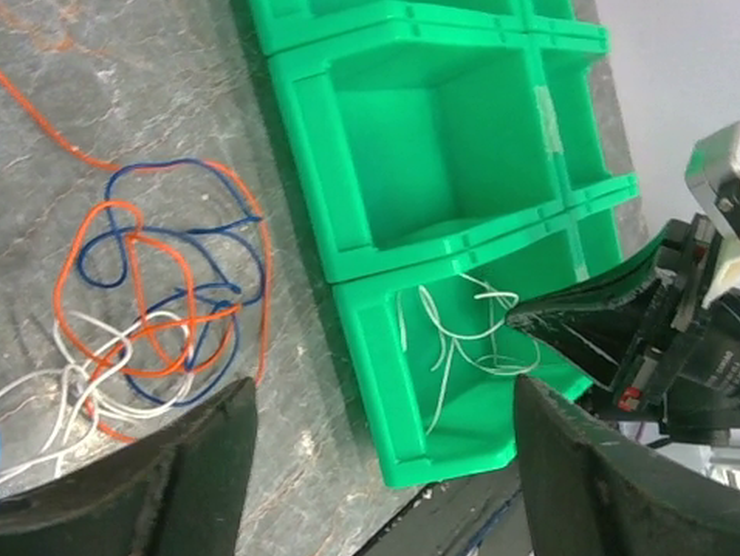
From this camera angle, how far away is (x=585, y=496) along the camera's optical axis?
92mm

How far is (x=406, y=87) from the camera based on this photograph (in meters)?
0.425

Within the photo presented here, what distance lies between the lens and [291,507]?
320mm

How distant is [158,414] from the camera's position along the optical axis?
0.905 feet

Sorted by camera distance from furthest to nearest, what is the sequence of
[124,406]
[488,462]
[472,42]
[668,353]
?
[472,42], [488,462], [668,353], [124,406]

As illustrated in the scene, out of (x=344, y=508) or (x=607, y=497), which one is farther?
(x=344, y=508)

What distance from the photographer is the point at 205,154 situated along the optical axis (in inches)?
12.34

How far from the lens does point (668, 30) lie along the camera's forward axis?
0.692m

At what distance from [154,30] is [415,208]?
194 millimetres

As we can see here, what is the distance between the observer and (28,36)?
262mm

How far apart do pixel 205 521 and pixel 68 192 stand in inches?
7.98

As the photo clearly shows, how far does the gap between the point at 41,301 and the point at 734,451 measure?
0.886 metres

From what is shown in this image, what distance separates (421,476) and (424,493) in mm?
73

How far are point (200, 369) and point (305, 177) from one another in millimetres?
111

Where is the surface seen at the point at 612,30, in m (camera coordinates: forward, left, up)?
(0.726, -0.289, 0.294)

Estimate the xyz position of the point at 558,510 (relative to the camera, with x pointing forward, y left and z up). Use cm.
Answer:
(10.6, -3.4, -4.2)

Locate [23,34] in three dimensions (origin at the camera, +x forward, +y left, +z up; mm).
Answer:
(260, 143, 100)

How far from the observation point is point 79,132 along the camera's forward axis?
27.1cm

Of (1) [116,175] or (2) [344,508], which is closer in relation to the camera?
(1) [116,175]

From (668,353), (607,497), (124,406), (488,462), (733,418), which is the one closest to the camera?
(607,497)

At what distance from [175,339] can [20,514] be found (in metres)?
0.224

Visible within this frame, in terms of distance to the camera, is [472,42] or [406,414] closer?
[406,414]

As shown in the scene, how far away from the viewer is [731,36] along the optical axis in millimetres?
659
